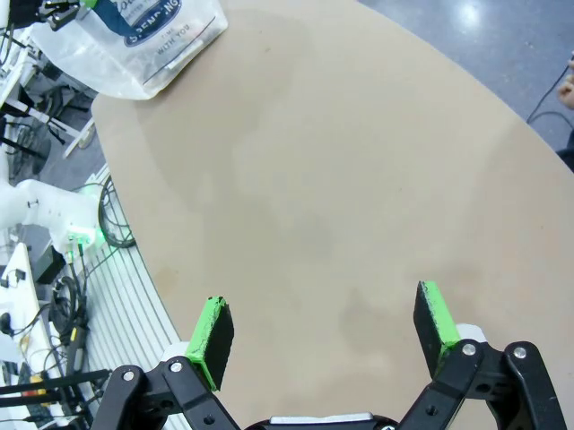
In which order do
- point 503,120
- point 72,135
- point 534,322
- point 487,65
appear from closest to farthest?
point 534,322 → point 503,120 → point 487,65 → point 72,135

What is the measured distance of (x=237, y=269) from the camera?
1.520ft

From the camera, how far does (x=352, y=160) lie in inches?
17.21

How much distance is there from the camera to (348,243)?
41.4 centimetres

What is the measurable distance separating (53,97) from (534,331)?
327.9cm

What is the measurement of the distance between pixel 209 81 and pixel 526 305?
0.636 m

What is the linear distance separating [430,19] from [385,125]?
1.488 metres

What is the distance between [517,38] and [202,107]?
1.657 m

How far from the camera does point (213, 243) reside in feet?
1.601

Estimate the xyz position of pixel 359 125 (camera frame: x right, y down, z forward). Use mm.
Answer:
(102, -137, 445)

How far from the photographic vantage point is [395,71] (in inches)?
17.46

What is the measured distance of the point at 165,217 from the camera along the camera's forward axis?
0.537 m

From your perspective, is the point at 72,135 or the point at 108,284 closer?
the point at 108,284

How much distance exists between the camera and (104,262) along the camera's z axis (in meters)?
0.768

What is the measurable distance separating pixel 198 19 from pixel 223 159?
31.2 centimetres

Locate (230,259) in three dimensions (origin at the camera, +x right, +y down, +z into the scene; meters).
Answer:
(-0.083, 0.056, 0.471)

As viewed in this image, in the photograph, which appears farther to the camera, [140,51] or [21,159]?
[21,159]

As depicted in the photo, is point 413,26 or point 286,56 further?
point 413,26

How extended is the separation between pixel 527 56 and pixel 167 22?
1628 mm

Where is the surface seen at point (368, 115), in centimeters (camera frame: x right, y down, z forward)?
(11.6, -15.3, 44.4)

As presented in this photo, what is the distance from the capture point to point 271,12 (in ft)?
1.858

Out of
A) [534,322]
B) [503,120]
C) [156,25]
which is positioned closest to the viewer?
[534,322]

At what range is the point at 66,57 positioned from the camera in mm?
454
